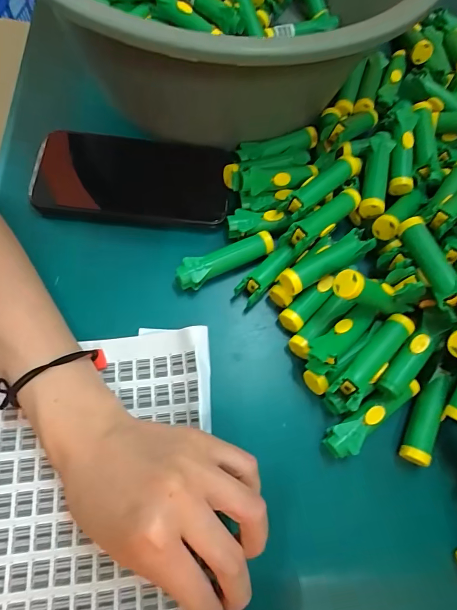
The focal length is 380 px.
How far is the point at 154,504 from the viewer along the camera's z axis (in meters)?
0.186

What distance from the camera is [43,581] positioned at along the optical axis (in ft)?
0.758

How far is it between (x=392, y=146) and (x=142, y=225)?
22.6 cm

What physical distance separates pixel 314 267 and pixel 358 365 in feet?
0.256

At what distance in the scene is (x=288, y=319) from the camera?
29.1cm

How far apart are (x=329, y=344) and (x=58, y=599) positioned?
0.760 ft

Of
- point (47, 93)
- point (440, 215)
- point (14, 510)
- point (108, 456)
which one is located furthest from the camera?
point (47, 93)

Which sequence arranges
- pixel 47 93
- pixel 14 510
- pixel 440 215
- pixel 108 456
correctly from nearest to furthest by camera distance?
pixel 108 456
pixel 14 510
pixel 440 215
pixel 47 93

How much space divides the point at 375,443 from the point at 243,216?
20.4cm

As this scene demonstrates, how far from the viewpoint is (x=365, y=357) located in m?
0.266

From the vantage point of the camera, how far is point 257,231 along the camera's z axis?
1.037 ft

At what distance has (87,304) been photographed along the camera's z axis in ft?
1.191

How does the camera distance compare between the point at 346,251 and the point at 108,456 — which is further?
the point at 346,251

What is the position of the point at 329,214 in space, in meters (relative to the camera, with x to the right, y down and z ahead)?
(0.080, -0.072, 0.300)

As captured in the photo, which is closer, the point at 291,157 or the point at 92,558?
the point at 92,558

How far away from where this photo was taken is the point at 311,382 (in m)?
0.277

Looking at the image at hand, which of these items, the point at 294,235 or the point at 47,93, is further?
the point at 47,93

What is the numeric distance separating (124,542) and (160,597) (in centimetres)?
8.3

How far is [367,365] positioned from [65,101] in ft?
1.122

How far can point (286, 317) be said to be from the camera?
0.291 metres

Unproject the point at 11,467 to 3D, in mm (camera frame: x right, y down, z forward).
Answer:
(-144, 108, 252)

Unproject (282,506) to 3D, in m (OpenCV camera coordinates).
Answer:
(0.043, 0.159, 0.300)

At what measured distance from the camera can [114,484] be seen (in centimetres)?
20.3
